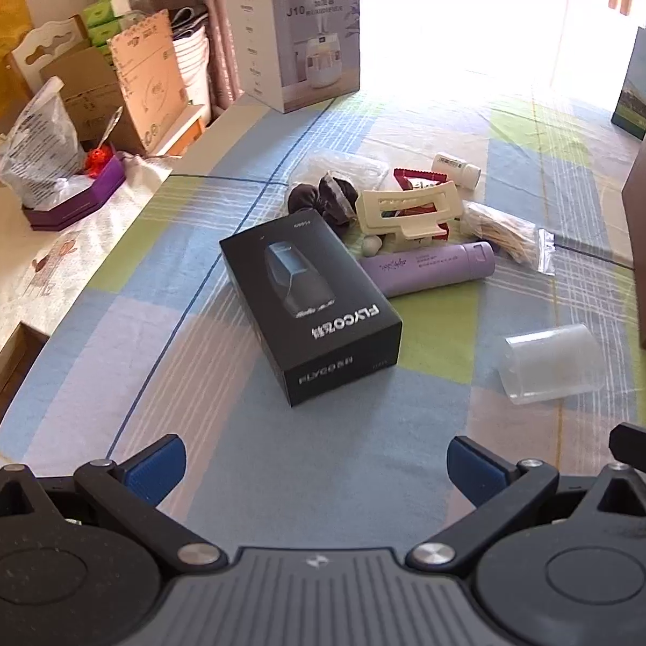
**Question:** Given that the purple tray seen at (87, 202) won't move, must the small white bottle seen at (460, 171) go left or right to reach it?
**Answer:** left

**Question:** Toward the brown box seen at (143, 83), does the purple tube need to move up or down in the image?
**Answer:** up

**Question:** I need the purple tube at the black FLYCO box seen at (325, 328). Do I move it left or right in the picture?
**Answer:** left

